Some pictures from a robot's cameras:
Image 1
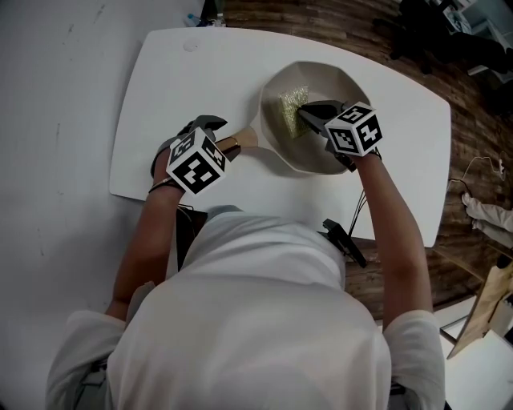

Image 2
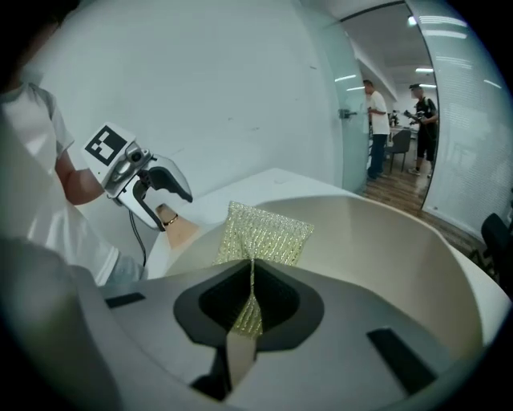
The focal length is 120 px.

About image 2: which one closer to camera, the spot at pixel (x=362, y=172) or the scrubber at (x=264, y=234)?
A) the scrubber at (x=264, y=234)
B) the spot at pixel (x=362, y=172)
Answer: A
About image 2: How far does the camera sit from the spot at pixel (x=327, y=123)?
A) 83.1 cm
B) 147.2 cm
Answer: A
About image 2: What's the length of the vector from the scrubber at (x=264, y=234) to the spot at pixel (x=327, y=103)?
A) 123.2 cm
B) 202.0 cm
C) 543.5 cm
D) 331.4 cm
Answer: A
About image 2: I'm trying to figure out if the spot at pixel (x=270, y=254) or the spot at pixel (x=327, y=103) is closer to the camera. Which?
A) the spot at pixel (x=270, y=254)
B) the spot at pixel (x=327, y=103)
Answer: A
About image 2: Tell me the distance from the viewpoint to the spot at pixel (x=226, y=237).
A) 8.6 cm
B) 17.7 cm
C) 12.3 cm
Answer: C
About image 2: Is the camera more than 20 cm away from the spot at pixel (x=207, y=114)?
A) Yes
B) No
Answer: A
